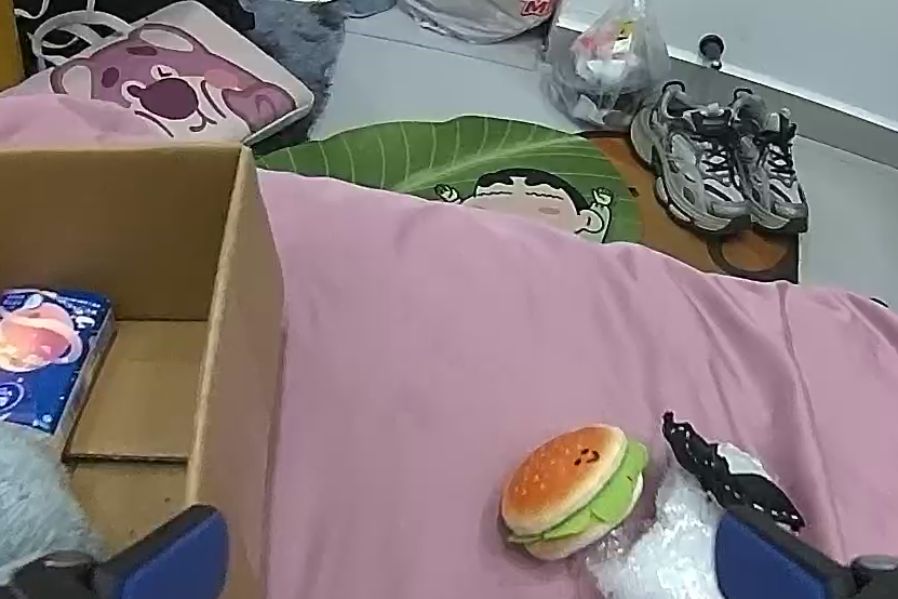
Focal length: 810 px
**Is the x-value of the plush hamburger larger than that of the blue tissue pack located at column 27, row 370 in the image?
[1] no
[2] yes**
[2] yes

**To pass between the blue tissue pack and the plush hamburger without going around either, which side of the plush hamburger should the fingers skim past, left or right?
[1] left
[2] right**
[1] left

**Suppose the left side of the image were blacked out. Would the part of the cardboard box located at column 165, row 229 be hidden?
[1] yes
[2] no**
[1] yes

